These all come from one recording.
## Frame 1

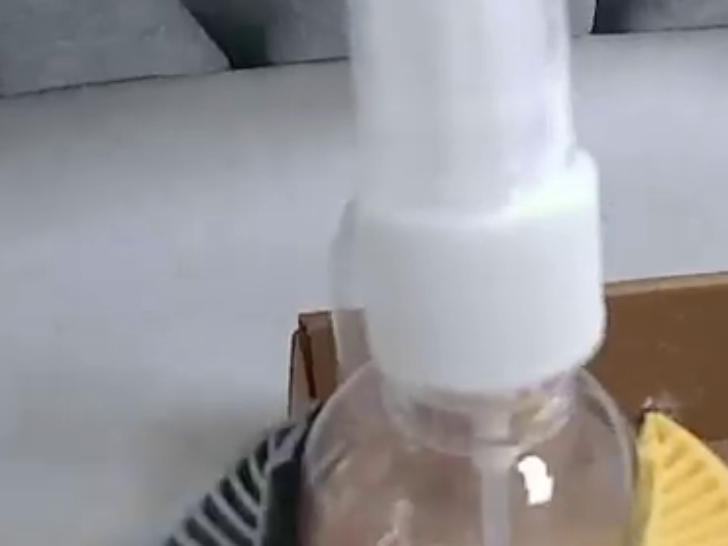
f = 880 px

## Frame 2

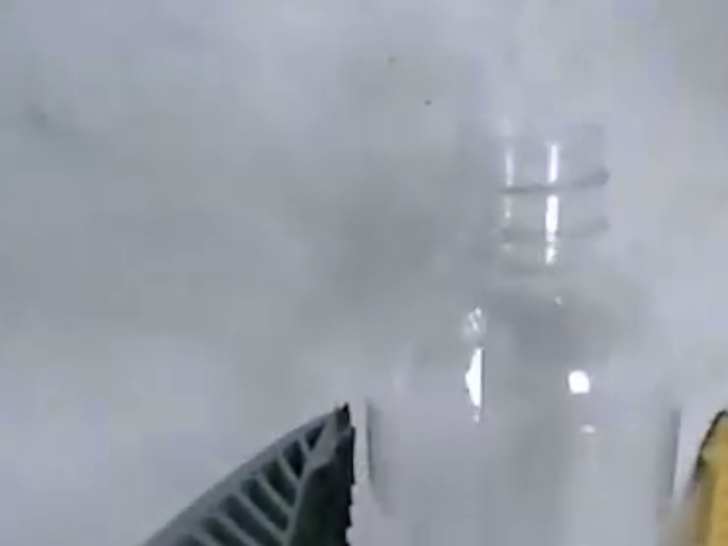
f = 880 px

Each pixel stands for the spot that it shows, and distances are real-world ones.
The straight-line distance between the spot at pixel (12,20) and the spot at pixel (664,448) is 0.12 meters.
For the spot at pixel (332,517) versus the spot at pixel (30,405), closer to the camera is the spot at pixel (332,517).
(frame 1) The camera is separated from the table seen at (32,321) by 0.29 meters.
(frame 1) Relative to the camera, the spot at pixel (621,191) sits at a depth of 0.33 meters.
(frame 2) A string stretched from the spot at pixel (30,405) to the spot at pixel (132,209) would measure 0.04 meters.
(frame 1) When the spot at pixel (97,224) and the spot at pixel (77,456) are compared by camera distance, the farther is the spot at pixel (97,224).
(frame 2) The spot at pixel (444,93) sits 0.13 meters from the camera.
